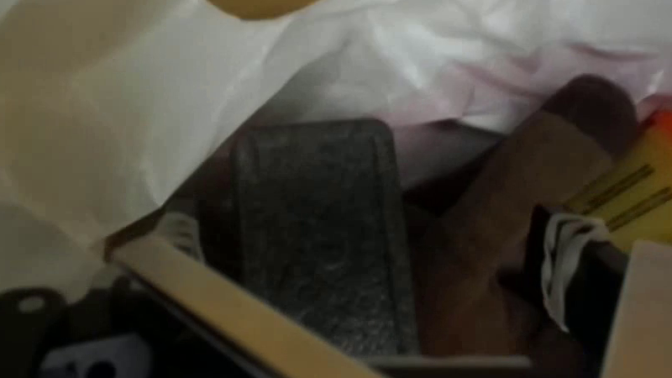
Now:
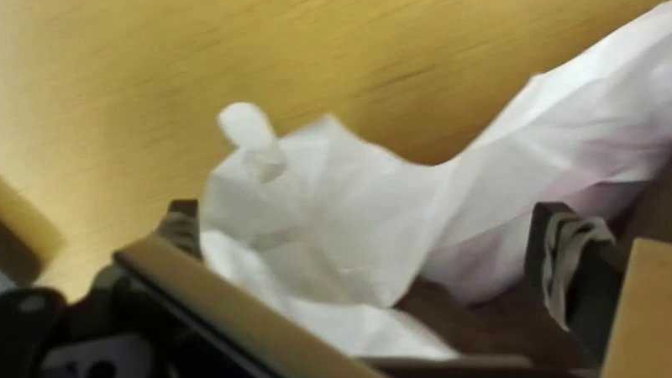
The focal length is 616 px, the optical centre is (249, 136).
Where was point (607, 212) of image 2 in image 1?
[418, 165]
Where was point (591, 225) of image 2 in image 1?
on the gripper
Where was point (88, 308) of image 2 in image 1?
on the gripper
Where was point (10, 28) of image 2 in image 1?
out of view
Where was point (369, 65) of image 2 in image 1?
out of view
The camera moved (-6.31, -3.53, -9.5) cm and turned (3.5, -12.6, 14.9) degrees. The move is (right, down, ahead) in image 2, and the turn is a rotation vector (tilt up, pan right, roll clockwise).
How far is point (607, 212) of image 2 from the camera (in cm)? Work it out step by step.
Match in image 1: (418, 165)
Lens distortion: small
Without the rotation = (418, 165) rotated by (-3.5, 12.6, -14.9) degrees = (582, 140)
Parallax in y = 140 - 212 = -72 px
Pixels from centre = 140 - 136 = 4 px
Depth = (focal length * move down - pixels from centre * move ahead) / parallax = (616 * (-3.53) - 4 * (-9.5)) / (-72) = (-2174.48 - (-38)) / (-72) = -2136.48 / (-72) = 29.7 cm
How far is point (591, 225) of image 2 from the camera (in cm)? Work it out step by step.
Match in image 1: it moves with the camera, so can't triangulate
Estimated depth ~ 14.4 cm
